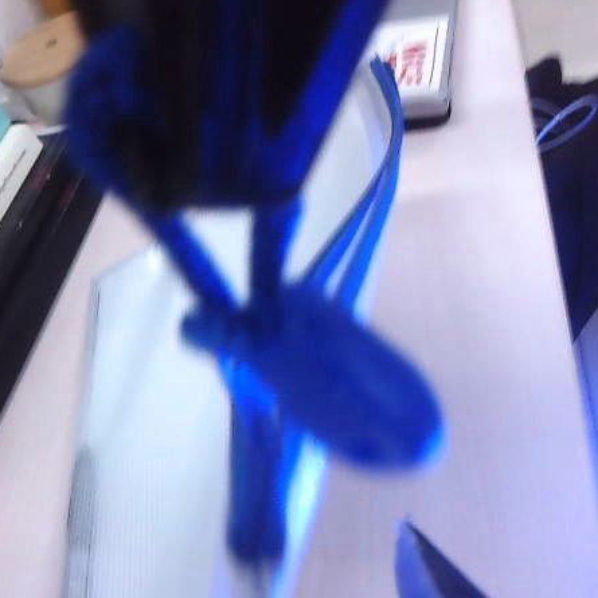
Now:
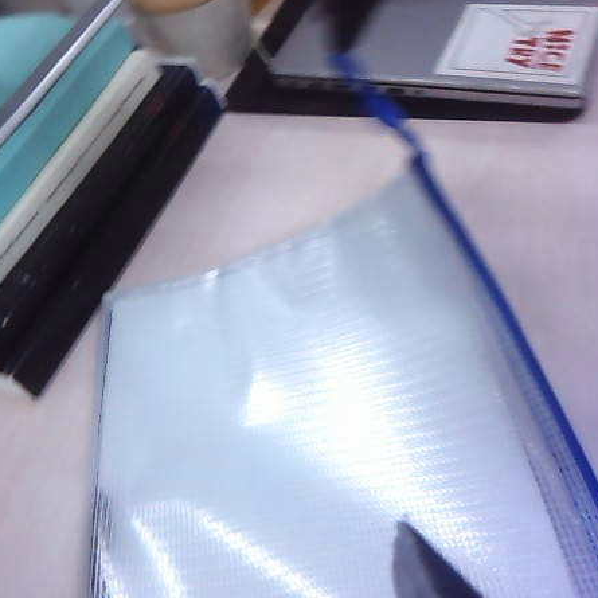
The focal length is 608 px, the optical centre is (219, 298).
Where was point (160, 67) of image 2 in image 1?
[42, 137]
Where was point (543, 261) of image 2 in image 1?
[443, 266]
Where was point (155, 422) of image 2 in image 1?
[86, 507]
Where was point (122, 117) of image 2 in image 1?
[9, 194]
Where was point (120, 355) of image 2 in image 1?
[41, 441]
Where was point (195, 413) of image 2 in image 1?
[128, 488]
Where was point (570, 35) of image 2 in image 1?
[422, 51]
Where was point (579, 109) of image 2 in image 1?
[449, 116]
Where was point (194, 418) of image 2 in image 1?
[127, 494]
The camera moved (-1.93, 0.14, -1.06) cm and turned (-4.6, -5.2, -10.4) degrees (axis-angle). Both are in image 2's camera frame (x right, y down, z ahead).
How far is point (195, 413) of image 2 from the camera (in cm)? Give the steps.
In image 1: (128, 488)
Lens distortion: small
Corrected for the turn = (128, 488) rotated by (4.6, 5.2, 10.4) degrees = (157, 420)
Parallax in x = 157 - 195 = -38 px
Pixels from centre = 157 - 219 = -62 px
Depth = (focal length * move right - pixels from centre * move ahead) / parallax = (608 * (-1.93) - (-62) * (-1.06)) / (-38) = (-1173.44 - 65.72) / (-38) = -1239.16 / (-38) = 32.6 cm
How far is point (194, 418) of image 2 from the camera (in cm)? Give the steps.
In image 1: (127, 494)
Lens distortion: small
Corrected for the turn = (127, 494) rotated by (4.6, 5.2, 10.4) degrees = (156, 426)
Parallax in x = 156 - 194 = -38 px
Pixels from centre = 156 - 219 = -63 px
Depth = (focal length * move right - pixels from centre * move ahead) / parallax = (608 * (-1.93) - (-63) * (-1.06)) / (-38) = (-1173.44 - 66.78) / (-38) = -1240.22 / (-38) = 32.6 cm
